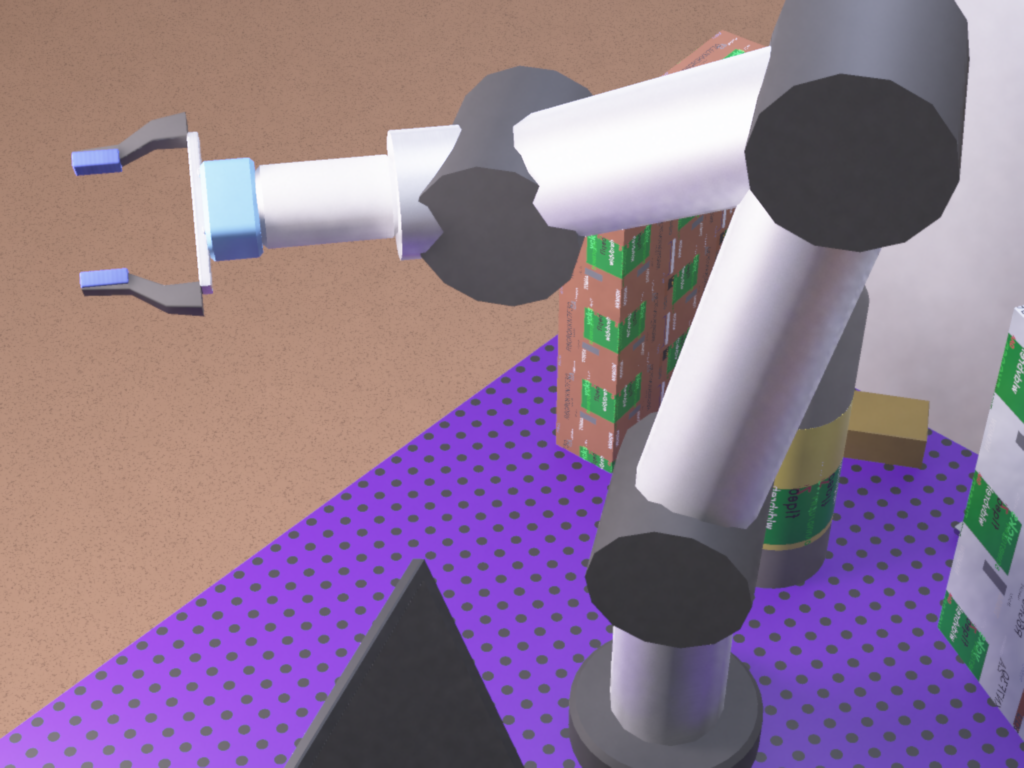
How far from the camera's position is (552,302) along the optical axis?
8.830ft

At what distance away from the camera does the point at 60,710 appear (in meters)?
1.199

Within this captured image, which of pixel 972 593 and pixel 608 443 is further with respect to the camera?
pixel 608 443

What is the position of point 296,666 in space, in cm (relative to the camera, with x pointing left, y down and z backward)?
(14.6, 19.2, -122.7)

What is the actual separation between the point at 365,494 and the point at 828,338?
1.725 feet

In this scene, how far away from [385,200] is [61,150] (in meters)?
2.111

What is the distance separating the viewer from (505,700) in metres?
1.206

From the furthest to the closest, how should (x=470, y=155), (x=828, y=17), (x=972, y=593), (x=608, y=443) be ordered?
1. (x=608, y=443)
2. (x=972, y=593)
3. (x=470, y=155)
4. (x=828, y=17)

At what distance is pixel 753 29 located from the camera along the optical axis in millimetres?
3267

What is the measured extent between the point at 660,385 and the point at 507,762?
14.65 inches

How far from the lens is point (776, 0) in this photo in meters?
3.343

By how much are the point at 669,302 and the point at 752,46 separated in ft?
0.634

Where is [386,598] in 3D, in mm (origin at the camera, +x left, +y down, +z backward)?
(88, 151, -1272)

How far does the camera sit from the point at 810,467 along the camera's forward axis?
120.2 cm

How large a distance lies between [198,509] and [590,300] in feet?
3.999

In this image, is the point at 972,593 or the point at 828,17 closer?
the point at 828,17

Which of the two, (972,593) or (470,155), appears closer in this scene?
(470,155)

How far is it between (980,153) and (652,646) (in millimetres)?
791

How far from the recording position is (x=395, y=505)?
134.0cm

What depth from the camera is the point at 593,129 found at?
0.933m

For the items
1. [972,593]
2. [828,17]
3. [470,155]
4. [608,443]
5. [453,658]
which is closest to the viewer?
[828,17]

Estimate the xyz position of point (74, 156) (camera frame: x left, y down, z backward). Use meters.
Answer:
(0.244, -0.127, -1.009)

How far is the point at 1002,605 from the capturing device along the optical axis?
1161mm
